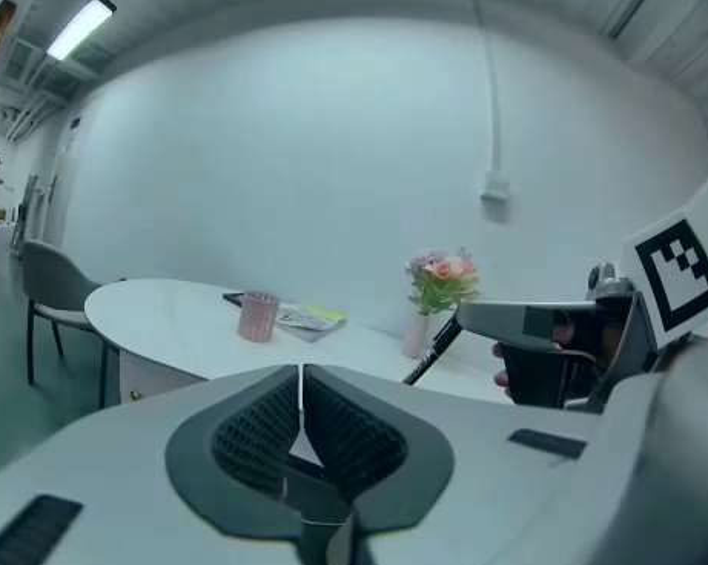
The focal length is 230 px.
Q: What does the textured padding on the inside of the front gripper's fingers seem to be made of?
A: It seems to be made of a dark, flexible rubber or soft plastic.
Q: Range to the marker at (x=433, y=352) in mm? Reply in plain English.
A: From the viewpoint of this photo, the marker at (x=433, y=352) is 205 millimeters away.
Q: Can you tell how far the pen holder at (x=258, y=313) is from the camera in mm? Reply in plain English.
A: The range from the camera to the pen holder at (x=258, y=313) is 488 millimeters.
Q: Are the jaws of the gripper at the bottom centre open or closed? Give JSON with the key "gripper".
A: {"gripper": "closed"}
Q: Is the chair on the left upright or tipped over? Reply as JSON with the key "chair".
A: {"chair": "upright"}
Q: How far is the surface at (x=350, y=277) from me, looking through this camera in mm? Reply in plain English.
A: Relative to the camera, the surface at (x=350, y=277) sits at a depth of 874 millimeters.
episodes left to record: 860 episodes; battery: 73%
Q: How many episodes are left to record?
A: 860 episodes
